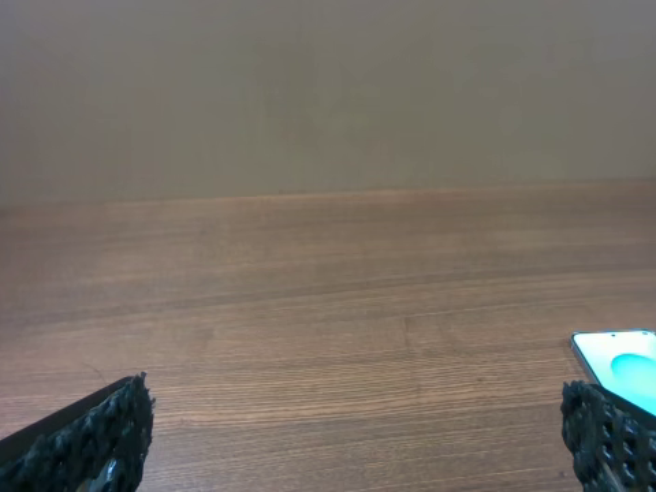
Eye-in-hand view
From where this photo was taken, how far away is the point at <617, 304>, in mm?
approximately 381 mm

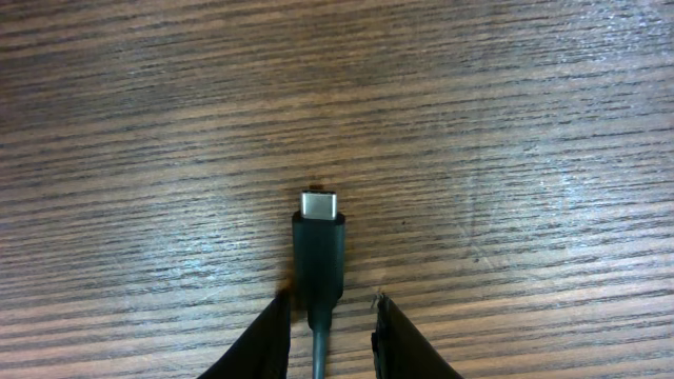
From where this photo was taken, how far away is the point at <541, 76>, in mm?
approximately 70 mm

